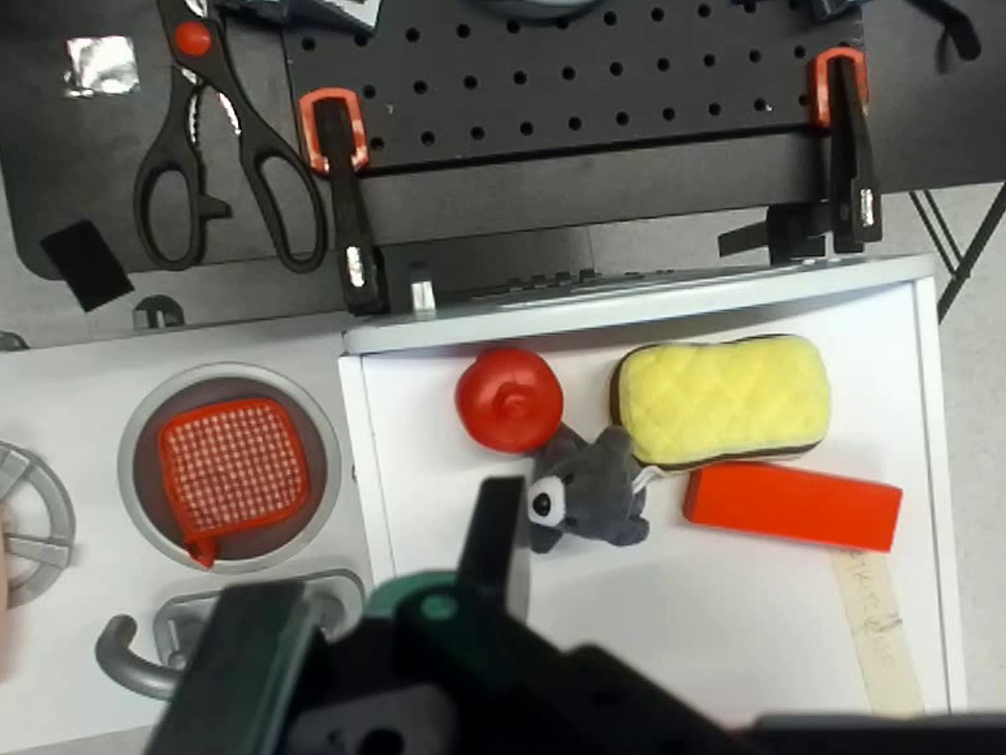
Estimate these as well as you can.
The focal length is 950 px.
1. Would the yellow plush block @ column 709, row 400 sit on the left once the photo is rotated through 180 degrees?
yes
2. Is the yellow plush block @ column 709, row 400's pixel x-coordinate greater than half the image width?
yes
